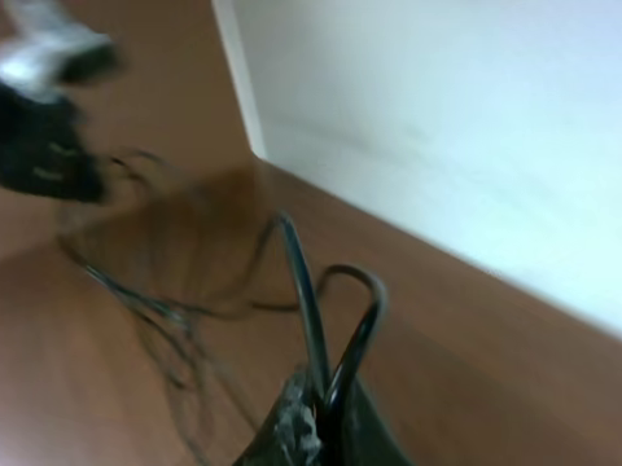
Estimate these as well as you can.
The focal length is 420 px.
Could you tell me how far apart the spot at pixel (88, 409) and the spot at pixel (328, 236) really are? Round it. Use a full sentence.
distance from the spot at pixel (88, 409) to the spot at pixel (328, 236) is roughly 41 cm
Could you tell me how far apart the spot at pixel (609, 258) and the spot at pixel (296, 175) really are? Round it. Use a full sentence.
distance from the spot at pixel (609, 258) to the spot at pixel (296, 175) is roughly 63 cm
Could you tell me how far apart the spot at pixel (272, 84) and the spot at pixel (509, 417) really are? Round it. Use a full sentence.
distance from the spot at pixel (272, 84) to the spot at pixel (509, 417) is roughly 72 cm
